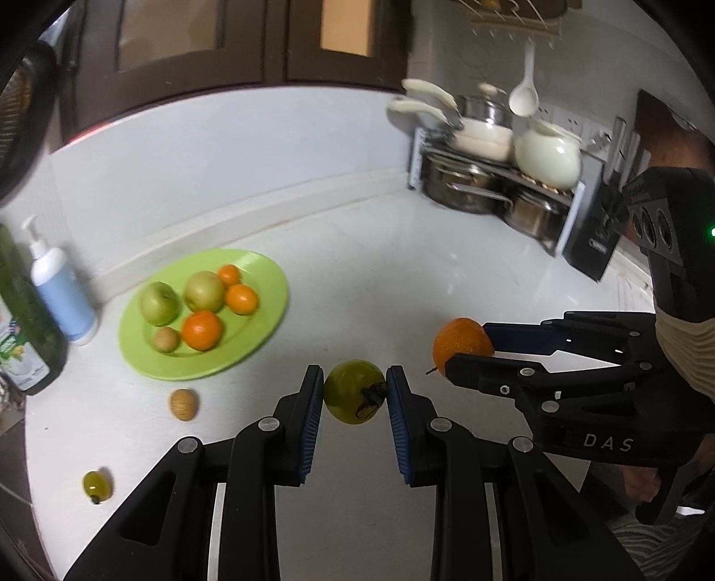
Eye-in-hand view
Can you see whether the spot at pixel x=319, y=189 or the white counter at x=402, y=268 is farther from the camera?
the spot at pixel x=319, y=189
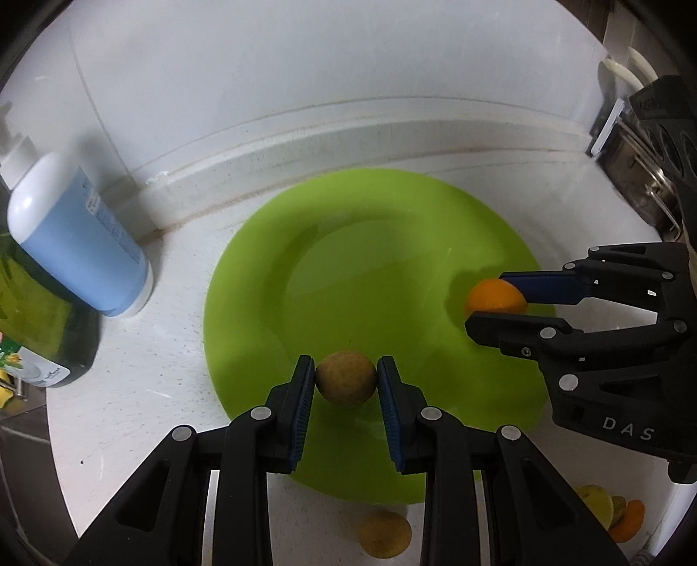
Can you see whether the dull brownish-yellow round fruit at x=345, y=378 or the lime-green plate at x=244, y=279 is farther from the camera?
the lime-green plate
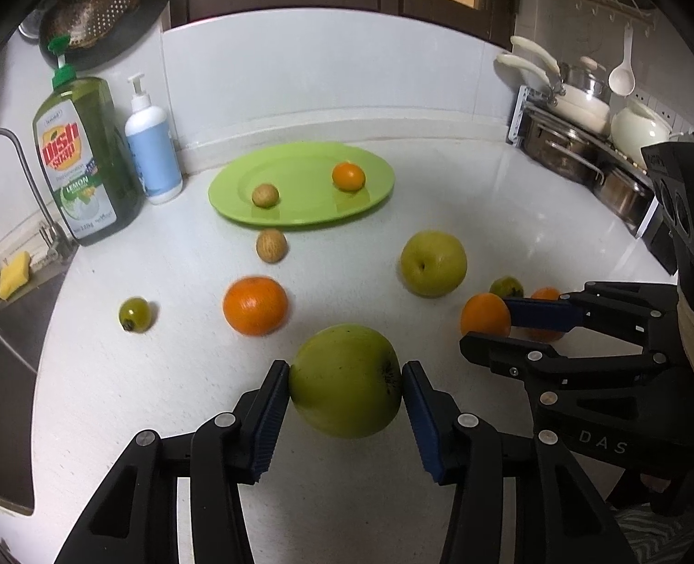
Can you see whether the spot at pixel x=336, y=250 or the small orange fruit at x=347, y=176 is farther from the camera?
the small orange fruit at x=347, y=176
